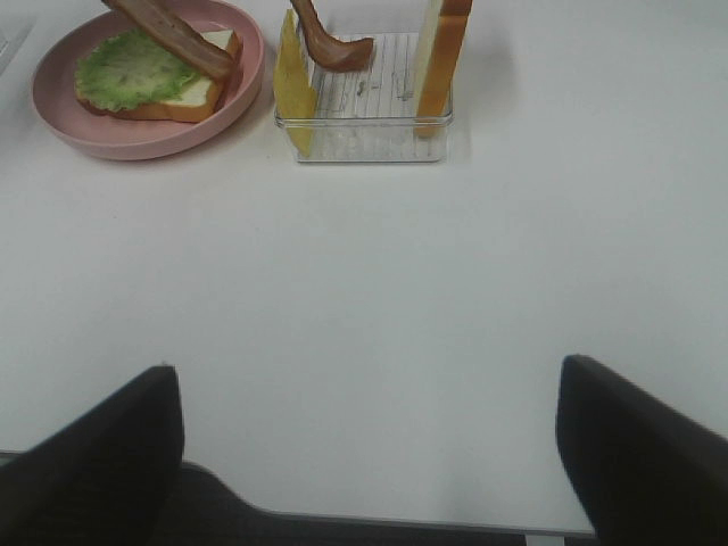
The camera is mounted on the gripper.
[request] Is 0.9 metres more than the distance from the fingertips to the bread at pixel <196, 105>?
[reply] yep
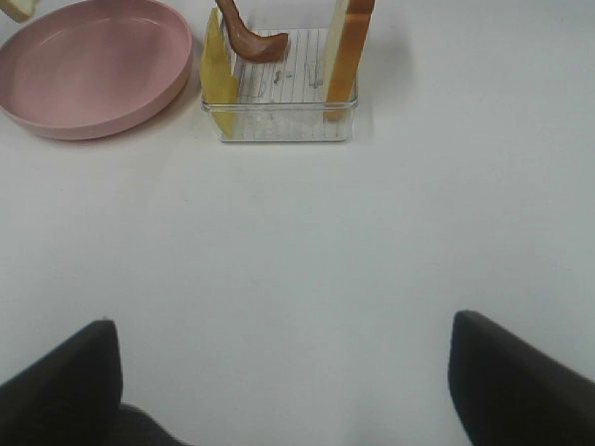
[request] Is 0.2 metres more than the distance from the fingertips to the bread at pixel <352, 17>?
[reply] nope
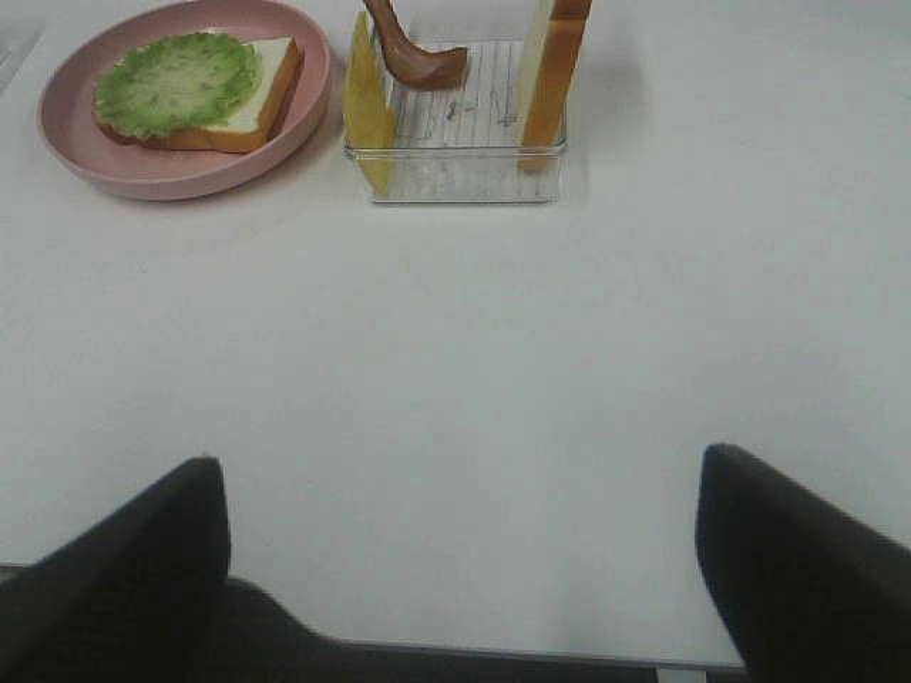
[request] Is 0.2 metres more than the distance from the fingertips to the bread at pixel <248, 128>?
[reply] nope
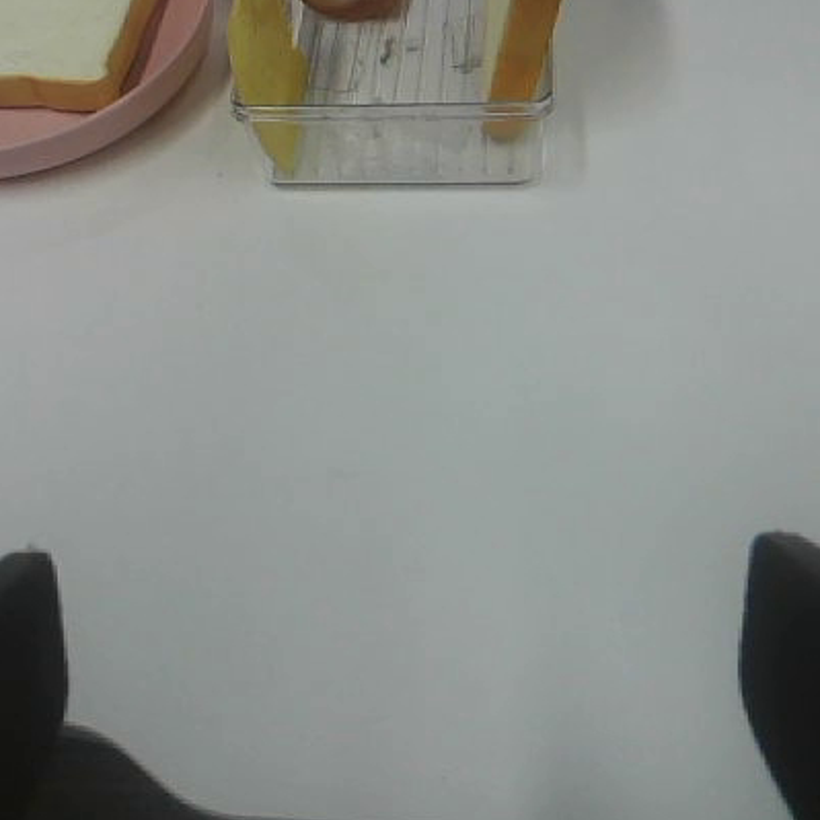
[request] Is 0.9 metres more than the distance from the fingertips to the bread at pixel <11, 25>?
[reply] yep
